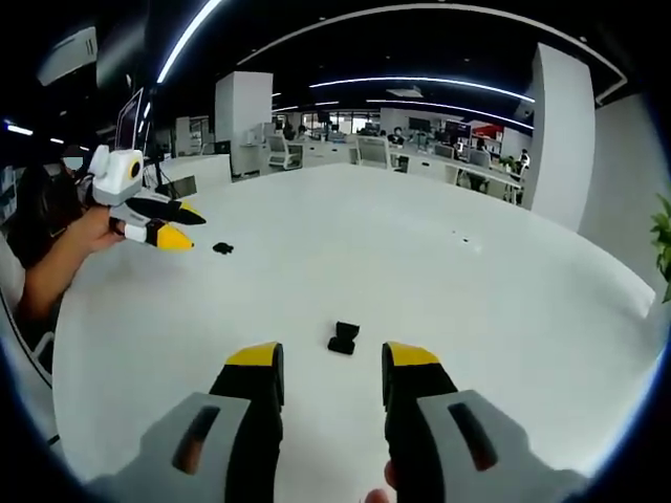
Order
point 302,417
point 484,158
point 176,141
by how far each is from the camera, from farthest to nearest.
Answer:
point 176,141
point 484,158
point 302,417

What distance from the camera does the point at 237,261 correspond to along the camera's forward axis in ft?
0.879

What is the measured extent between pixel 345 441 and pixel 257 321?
127 mm

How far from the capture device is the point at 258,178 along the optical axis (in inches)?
29.11

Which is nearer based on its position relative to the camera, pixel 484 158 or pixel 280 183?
pixel 280 183

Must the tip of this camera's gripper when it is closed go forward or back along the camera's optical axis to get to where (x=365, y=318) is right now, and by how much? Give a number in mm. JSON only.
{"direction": "forward", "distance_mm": 69}

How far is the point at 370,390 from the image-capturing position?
132 mm

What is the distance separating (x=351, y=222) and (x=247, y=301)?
0.241 m

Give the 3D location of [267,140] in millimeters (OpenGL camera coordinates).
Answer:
(-1111, 1857, -3276)

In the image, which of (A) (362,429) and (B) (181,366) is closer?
(A) (362,429)

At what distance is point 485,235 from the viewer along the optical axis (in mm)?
383

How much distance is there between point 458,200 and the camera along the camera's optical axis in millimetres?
618

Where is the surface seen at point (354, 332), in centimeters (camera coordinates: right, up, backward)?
(1.7, -6.6, -17.2)

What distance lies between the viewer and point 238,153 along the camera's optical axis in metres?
3.966

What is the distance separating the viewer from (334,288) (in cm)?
23.2

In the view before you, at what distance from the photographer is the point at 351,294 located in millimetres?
224

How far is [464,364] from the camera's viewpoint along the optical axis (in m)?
0.144

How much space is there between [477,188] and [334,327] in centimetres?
349.9

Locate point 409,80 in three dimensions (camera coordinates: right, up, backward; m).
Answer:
(1.636, 3.738, -3.557)

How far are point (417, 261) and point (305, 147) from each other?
10.119 feet

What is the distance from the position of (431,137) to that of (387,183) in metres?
4.391

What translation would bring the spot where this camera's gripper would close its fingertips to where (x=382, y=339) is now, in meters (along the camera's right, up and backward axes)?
(0.029, -0.018, -0.046)

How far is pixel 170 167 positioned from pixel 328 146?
1950mm

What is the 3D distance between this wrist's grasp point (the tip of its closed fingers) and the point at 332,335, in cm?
5.3

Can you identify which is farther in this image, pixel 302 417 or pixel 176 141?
pixel 176 141

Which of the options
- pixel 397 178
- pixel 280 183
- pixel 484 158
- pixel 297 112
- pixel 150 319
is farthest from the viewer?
pixel 297 112

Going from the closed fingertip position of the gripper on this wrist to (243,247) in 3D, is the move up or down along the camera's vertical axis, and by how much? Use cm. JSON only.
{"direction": "up", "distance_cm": 6.1}
